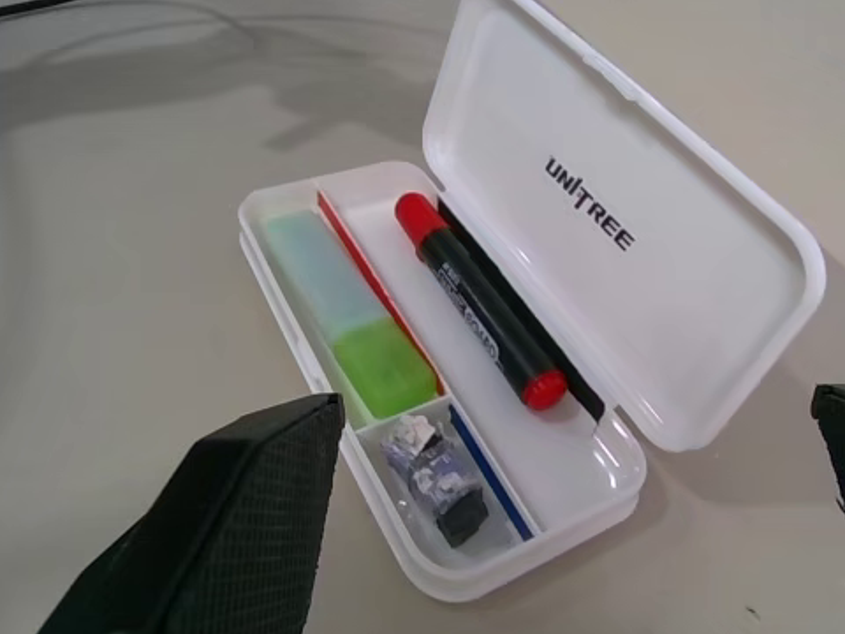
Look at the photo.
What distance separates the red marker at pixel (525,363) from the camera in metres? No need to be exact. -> 0.26 m
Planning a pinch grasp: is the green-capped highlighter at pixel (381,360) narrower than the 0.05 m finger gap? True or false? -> true
